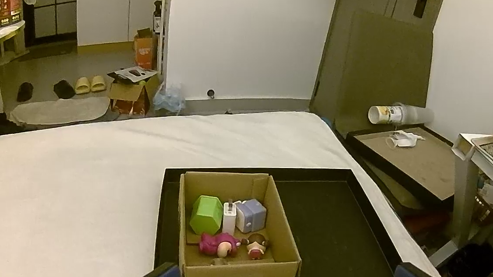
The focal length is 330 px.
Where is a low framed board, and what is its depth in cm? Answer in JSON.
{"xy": [416, 163], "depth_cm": 91.5}
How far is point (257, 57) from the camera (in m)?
1.738
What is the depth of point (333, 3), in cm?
164.1
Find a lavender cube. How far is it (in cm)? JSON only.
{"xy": [253, 216], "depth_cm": 54.1}
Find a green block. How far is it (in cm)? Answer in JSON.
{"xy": [206, 214], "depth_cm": 51.0}
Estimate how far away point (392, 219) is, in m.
0.660
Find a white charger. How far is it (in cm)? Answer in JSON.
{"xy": [230, 216], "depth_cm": 52.2}
